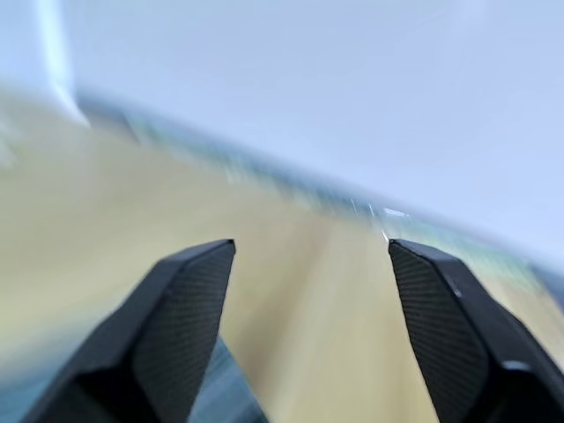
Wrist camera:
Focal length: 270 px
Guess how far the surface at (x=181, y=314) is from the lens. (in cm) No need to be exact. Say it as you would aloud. seven centimetres
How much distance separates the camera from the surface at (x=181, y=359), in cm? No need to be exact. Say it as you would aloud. seven centimetres
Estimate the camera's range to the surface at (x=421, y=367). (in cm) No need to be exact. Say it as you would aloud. seven centimetres
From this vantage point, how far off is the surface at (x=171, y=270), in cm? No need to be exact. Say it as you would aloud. seven centimetres
